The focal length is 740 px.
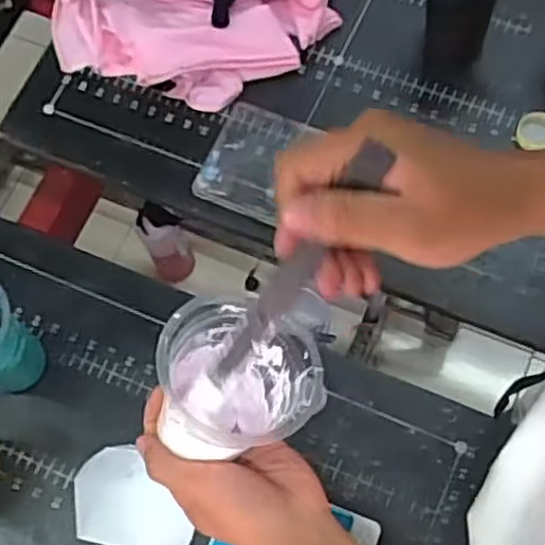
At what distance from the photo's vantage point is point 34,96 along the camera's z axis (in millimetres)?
778

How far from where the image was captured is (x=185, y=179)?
73.1cm

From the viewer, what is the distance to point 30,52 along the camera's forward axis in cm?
174.0

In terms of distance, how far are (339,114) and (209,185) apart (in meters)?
0.143

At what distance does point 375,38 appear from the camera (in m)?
0.758

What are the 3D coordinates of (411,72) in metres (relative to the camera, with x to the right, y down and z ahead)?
(0.134, -0.188, 0.737)

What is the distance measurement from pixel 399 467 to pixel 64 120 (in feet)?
1.546

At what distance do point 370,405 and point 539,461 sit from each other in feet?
0.698

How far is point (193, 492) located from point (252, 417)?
0.063 meters

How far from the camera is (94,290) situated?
2.271 feet

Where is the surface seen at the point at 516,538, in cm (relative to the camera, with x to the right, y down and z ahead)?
(14.3, 15.5, 41.2)

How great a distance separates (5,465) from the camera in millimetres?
641

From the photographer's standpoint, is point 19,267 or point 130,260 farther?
point 130,260

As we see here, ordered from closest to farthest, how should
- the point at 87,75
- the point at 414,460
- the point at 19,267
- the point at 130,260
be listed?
the point at 414,460, the point at 19,267, the point at 87,75, the point at 130,260

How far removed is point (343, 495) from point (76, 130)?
0.443 meters

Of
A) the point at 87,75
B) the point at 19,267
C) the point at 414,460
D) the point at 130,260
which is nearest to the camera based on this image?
the point at 414,460

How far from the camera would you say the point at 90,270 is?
701 millimetres

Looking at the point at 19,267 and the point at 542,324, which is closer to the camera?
the point at 542,324

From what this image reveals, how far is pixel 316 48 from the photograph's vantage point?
2.483 feet

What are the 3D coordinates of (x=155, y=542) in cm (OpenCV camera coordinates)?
(-9.8, 22.5, 59.5)

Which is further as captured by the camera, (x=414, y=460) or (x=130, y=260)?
(x=130, y=260)

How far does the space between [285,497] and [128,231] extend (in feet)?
3.781

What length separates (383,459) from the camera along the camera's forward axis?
1.993 feet
